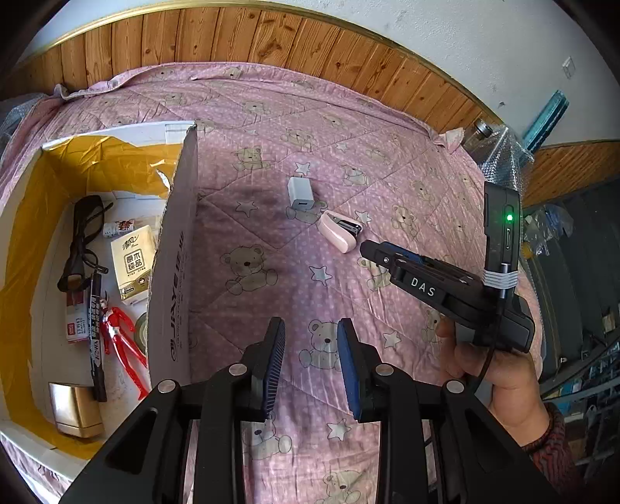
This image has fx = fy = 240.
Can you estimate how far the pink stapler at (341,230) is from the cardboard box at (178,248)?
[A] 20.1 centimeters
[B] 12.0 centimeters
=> A
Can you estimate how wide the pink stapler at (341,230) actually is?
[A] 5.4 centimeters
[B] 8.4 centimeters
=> A
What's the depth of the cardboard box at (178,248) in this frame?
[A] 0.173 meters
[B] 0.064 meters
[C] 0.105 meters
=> A
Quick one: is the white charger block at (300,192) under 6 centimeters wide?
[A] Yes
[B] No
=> A
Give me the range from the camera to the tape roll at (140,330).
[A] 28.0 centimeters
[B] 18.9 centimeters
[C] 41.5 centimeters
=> B
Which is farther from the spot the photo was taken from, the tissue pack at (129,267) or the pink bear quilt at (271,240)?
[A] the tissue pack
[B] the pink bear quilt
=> B
